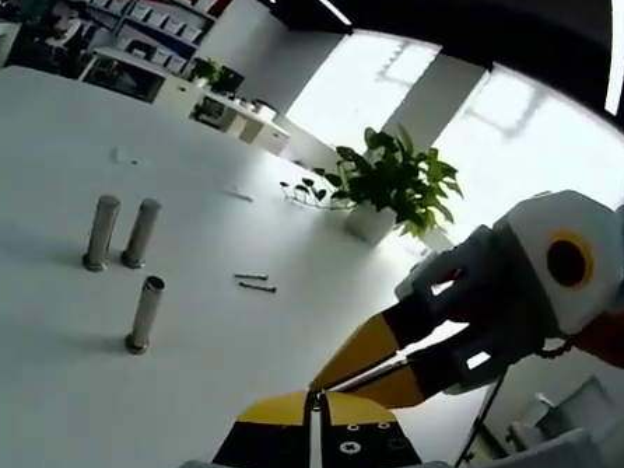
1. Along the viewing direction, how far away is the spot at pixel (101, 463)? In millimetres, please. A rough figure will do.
about 93 millimetres
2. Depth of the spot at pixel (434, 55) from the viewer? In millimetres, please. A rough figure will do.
about 2915 millimetres
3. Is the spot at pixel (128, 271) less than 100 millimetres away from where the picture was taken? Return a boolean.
false
